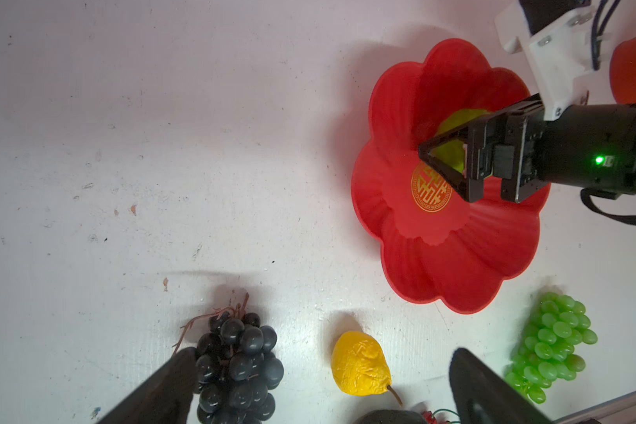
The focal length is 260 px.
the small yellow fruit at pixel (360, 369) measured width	2 in
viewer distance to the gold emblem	12 in
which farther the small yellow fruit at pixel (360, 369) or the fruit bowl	The fruit bowl
